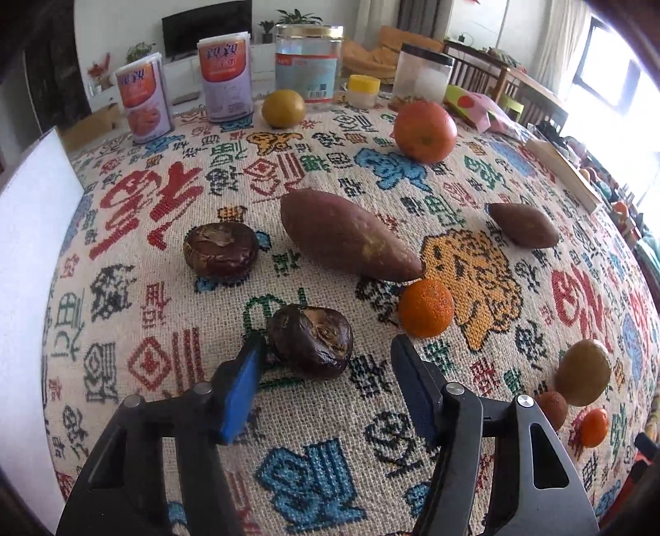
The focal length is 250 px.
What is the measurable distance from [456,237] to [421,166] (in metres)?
0.100

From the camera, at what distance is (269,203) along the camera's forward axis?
0.189 m

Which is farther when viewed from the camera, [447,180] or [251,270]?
[447,180]

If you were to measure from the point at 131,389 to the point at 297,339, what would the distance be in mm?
108

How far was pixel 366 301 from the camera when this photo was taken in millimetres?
149

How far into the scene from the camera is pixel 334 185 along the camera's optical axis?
0.671ft

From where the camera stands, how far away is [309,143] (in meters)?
0.244

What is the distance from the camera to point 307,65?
0.234 m

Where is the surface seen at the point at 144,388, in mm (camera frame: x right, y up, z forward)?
(-103, -65, 106)

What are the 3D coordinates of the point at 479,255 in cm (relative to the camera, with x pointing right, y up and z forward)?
(12.4, 1.5, 17.9)

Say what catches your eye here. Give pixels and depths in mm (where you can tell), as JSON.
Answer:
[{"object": "small sweet potato", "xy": [523, 225], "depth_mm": 172}, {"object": "big orange", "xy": [424, 131], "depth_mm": 206}, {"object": "clear container", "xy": [421, 72]}, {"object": "patterned tablecloth", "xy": [371, 453], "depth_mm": 102}, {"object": "jar", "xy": [309, 62], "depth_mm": 230}, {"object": "small mandarin", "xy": [424, 307], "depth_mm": 125}]

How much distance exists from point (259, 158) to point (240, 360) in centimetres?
19.8

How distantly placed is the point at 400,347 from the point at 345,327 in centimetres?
2.9

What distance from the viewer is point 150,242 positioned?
0.525 feet

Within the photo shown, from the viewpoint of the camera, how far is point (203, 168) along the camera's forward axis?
0.212 metres

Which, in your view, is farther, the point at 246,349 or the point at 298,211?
the point at 298,211

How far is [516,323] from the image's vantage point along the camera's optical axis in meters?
0.147

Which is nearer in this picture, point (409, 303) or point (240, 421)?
point (240, 421)
